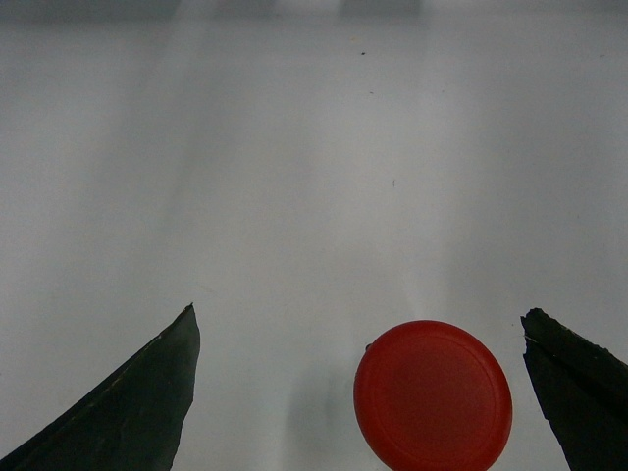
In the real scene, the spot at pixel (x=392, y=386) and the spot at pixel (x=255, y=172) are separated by 14.9 centimeters, point to point.
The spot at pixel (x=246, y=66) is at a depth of 24.8 centimeters.
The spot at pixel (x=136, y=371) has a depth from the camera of 7.7 centimeters.
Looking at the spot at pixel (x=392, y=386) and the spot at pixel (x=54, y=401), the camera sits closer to the spot at pixel (x=392, y=386).
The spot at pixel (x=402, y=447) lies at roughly 8.7 centimeters from the camera.
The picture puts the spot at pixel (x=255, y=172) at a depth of 21.5 centimeters.
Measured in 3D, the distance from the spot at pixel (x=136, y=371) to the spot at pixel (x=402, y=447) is 5.8 centimeters.
